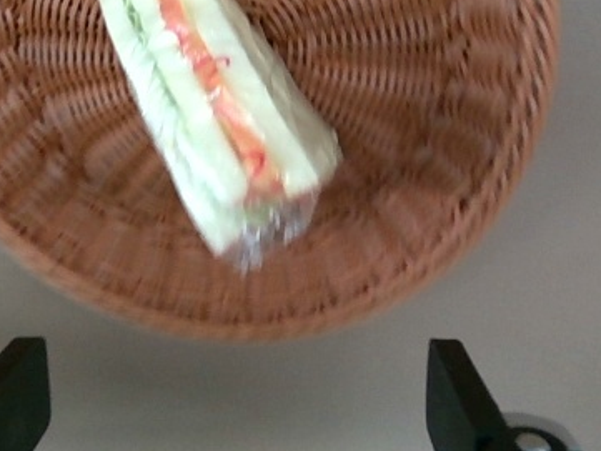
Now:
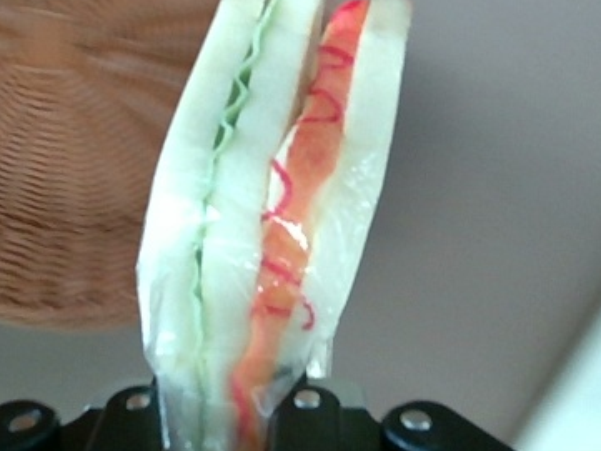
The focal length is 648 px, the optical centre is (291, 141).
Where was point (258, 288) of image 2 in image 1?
moved
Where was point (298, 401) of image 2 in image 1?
on the gripper
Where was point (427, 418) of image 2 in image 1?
on the gripper
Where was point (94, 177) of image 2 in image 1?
hidden
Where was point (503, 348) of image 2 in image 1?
out of view
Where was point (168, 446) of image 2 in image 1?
on the gripper
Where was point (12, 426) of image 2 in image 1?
on the gripper
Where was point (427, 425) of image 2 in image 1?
on the gripper
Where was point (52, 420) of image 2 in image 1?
on the gripper
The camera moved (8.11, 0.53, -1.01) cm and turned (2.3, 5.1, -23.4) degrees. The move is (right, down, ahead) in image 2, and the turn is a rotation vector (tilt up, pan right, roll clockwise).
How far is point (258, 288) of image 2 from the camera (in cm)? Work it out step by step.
Same point in image 1: it moved, so can't triangulate
Depth by eye ≈ 12.7 cm
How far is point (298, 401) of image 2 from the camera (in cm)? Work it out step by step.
Same point in image 1: it moves with the camera, so can't triangulate
Depth by eye ≈ 11.6 cm
